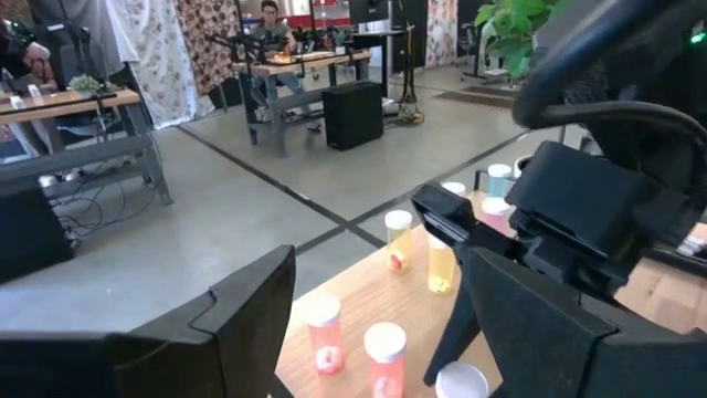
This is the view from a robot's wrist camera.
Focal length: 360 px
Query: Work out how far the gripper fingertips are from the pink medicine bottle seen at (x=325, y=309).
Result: 16.1 centimeters
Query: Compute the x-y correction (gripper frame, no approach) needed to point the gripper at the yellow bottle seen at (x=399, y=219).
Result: right by 3.3 centimeters, then down by 8.5 centimeters
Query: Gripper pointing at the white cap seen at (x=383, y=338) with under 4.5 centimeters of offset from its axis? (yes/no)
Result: no
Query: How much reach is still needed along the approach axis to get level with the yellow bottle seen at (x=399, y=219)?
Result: 23.8 centimeters
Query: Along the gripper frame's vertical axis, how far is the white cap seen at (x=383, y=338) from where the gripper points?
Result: down by 10.5 centimeters
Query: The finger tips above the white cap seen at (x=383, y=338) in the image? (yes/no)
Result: yes
